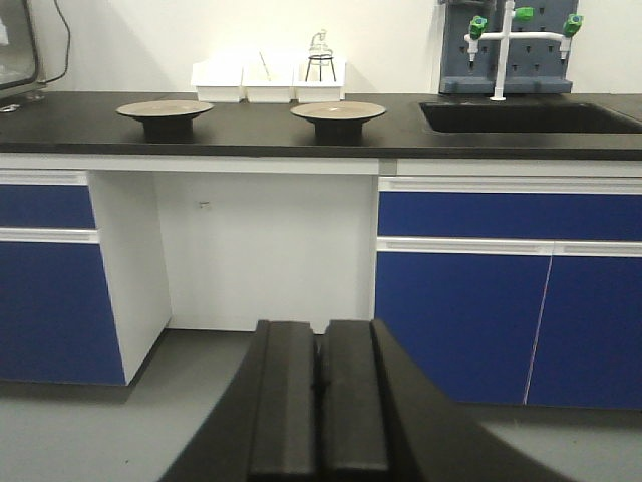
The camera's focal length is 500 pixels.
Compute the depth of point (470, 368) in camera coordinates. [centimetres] 125.7 cm
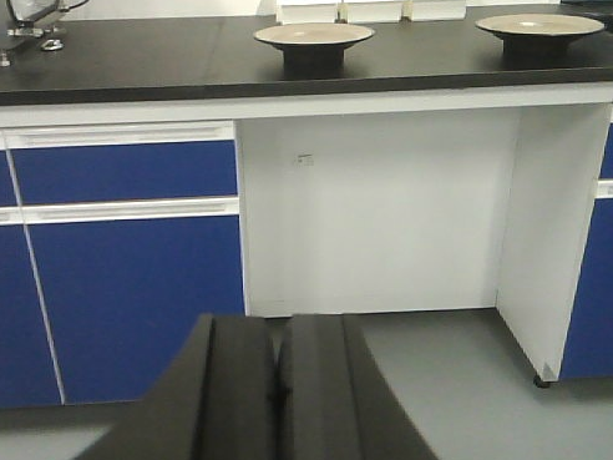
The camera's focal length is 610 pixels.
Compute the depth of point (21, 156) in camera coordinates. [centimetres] 105.6 cm
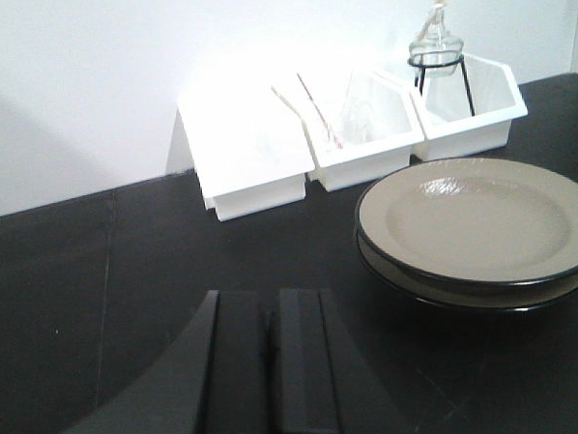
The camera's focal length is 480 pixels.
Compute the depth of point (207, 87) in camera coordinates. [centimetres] 78.2 cm
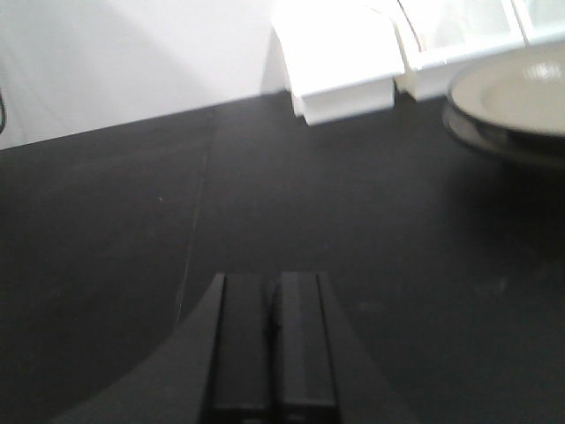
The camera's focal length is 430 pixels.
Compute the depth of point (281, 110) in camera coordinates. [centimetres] 72.3 cm
